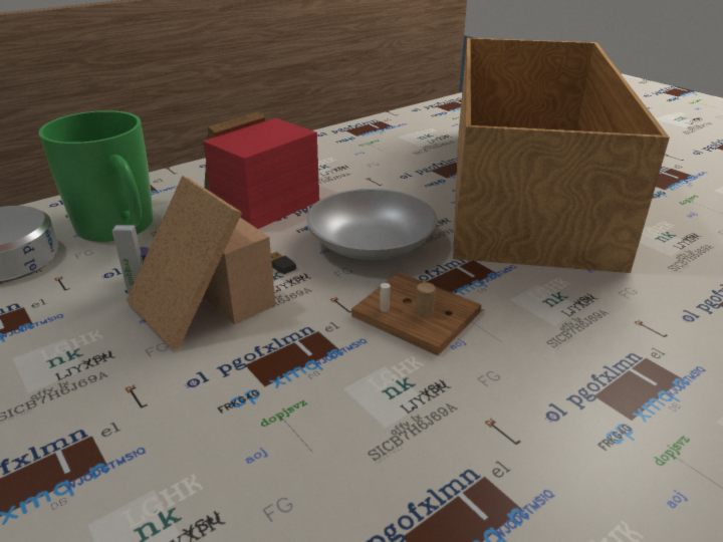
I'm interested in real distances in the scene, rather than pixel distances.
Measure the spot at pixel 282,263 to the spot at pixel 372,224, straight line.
4.4 inches.
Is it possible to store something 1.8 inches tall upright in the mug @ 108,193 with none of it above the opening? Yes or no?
Yes.
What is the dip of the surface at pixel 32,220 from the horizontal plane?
0 deg.
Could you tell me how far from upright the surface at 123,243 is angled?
0 deg.
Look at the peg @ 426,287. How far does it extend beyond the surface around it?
0.9 inches.
